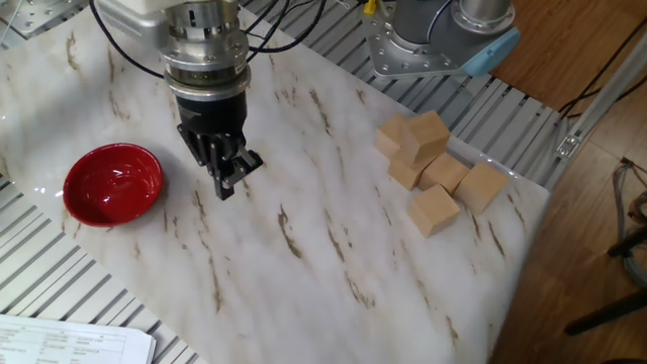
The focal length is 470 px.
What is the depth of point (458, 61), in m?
0.902
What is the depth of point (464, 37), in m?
0.853
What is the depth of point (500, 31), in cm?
82.9
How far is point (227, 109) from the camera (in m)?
0.493
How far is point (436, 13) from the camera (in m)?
0.898
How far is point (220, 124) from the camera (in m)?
0.500
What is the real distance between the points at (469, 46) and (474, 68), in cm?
4.3
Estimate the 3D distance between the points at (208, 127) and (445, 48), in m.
0.584
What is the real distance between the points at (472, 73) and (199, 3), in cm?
62.2
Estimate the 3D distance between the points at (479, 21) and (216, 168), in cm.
54.5
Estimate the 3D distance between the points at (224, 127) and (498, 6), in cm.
54.1
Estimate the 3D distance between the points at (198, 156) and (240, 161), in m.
0.077
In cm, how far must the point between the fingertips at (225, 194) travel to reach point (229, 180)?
6.2
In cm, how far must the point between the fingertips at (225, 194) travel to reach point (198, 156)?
6.5
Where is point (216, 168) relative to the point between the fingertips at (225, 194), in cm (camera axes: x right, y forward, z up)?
0.2, -6.0, 3.3
